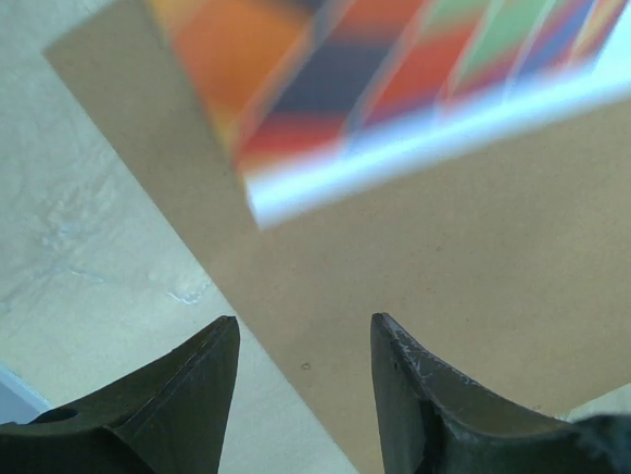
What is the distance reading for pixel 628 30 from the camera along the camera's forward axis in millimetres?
197

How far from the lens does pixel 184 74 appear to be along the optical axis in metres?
0.199

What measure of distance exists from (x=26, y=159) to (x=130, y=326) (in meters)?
0.095

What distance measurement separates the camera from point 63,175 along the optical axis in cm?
21.6

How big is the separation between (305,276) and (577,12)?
16.9cm

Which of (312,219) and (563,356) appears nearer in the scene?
(312,219)

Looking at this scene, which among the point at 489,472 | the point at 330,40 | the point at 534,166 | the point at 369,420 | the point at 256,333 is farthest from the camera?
the point at 369,420

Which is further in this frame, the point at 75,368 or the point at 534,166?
the point at 75,368

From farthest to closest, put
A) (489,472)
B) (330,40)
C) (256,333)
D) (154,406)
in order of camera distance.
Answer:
(256,333), (330,40), (154,406), (489,472)

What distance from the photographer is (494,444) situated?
0.045 metres

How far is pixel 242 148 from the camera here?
0.695 feet

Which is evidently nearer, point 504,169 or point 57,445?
point 57,445

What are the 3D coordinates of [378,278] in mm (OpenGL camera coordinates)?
(32, -22, -239)

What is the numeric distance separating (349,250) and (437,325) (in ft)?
0.219

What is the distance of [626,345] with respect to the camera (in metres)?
0.260

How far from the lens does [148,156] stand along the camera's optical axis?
21.2 centimetres

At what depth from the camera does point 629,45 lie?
19.9 cm

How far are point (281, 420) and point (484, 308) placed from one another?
0.436 ft

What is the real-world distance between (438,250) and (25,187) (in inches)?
7.80

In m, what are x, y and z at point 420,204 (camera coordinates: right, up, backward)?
(0.051, 0.015, -0.225)

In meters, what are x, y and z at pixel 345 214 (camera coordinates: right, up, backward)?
(0.015, 0.011, -0.225)

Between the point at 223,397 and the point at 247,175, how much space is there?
0.117 meters

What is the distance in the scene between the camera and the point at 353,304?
24.4 centimetres
